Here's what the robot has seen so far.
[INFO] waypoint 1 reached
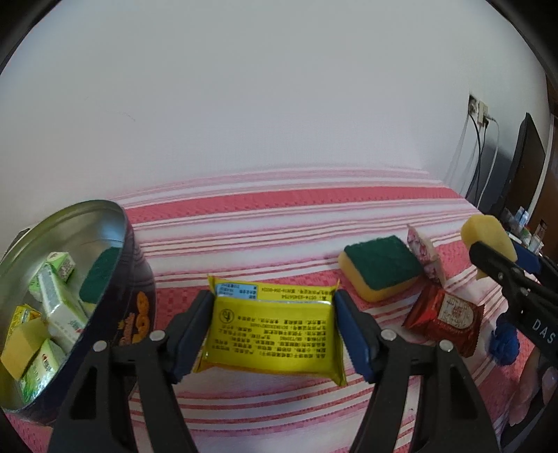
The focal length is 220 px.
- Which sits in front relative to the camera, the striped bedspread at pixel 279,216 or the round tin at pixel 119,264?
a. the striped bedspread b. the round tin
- b. the round tin
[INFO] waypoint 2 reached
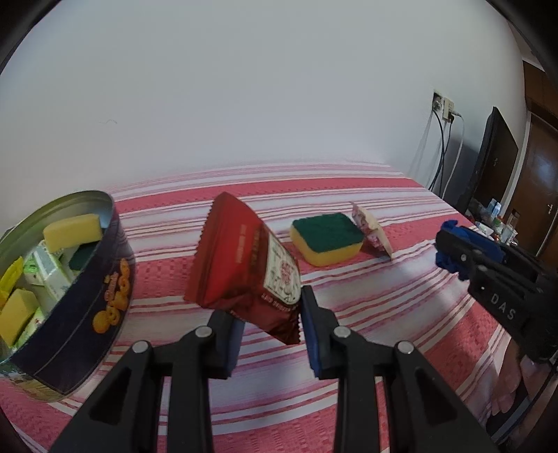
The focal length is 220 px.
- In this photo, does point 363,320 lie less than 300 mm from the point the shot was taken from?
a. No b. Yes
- b. Yes
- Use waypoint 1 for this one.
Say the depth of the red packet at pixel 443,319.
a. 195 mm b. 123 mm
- b. 123 mm
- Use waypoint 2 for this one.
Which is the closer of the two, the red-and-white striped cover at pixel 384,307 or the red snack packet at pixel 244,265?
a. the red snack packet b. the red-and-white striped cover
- a. the red snack packet
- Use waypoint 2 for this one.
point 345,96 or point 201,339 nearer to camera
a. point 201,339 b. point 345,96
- a. point 201,339
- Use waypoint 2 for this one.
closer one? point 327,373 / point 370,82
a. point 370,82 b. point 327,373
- b. point 327,373
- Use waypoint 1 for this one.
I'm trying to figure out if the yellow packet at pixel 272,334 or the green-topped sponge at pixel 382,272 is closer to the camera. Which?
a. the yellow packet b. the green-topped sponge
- a. the yellow packet
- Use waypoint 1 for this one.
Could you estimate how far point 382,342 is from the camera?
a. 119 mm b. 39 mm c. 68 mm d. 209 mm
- c. 68 mm
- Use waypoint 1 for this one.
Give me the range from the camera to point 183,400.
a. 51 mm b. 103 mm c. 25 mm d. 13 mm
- b. 103 mm
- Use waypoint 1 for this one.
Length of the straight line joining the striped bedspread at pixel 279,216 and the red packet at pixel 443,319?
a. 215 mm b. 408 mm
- a. 215 mm
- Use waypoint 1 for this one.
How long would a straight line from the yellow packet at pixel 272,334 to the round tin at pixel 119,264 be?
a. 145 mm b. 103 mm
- b. 103 mm
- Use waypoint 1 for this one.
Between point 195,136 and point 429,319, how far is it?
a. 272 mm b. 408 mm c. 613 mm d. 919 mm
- b. 408 mm
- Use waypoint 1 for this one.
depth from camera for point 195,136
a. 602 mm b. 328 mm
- b. 328 mm
